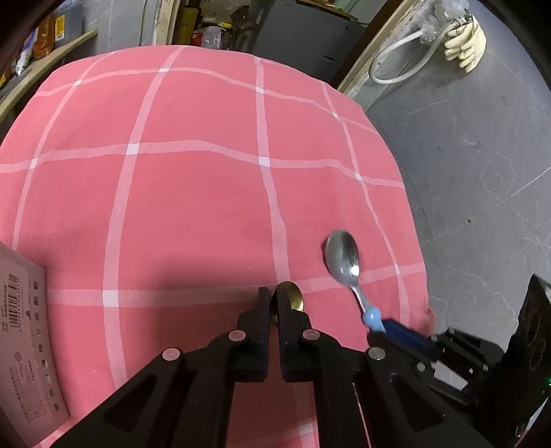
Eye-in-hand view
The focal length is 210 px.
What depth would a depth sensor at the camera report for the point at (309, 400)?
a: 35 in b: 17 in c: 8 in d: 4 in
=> d
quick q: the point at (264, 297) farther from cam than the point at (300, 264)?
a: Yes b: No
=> b
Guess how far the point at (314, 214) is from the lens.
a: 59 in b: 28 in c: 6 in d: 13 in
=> c
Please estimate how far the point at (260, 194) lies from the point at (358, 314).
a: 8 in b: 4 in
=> b
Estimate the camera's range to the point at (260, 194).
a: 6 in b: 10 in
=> a
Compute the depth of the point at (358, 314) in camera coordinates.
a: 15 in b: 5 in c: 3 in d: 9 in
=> b
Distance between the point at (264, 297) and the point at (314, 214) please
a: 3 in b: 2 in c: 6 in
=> a
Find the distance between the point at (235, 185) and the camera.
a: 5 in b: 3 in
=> a
